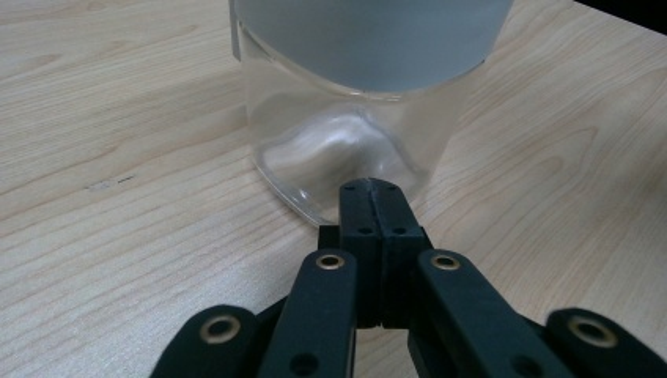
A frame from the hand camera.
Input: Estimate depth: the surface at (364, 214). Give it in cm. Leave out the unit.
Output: 9.3
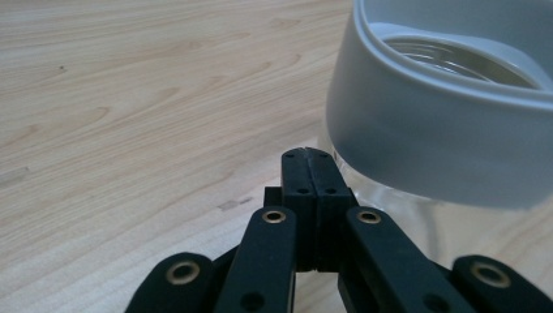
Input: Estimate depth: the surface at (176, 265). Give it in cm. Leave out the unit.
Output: 6.0
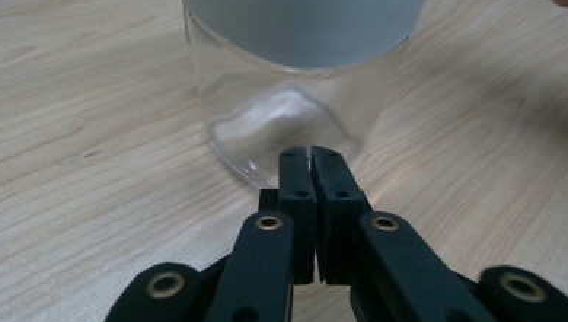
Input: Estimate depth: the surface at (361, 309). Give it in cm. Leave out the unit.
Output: 7.0
